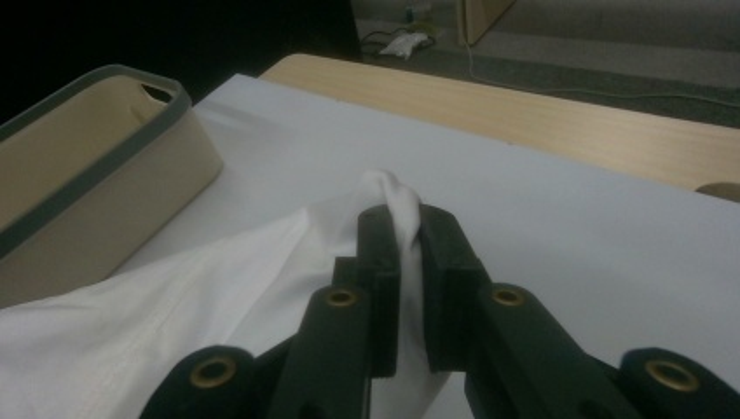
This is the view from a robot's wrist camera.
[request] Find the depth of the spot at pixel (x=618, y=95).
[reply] That's 1286 millimeters.
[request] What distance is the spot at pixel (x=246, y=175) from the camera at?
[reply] 380 millimeters, roughly.
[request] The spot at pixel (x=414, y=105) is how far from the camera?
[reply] Roughly 426 millimeters.
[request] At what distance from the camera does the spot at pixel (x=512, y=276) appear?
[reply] Roughly 245 millimeters.
